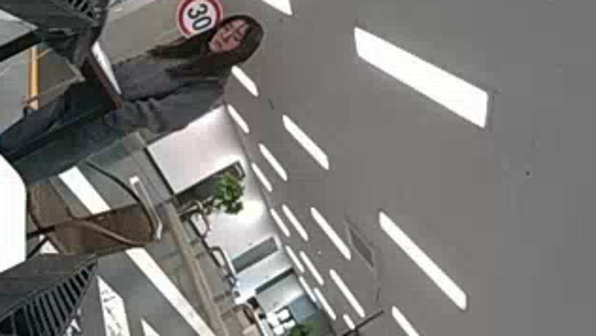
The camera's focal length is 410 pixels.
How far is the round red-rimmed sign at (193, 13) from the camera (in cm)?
387.7
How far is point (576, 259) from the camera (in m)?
2.314
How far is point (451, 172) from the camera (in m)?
3.007
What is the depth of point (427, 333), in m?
4.675
